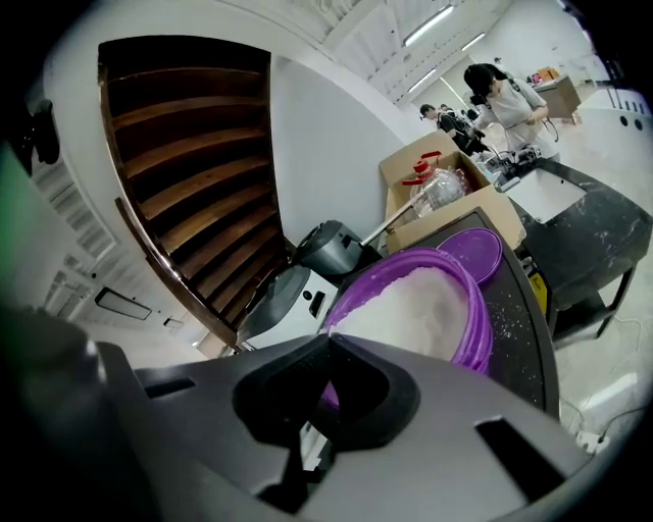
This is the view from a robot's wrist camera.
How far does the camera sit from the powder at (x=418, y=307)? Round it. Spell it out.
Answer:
Fifteen centimetres.
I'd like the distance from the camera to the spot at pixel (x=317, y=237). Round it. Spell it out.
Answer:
One hundred twenty-two centimetres.
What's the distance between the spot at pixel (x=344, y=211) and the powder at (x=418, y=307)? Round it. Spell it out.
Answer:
One hundred forty-six centimetres.
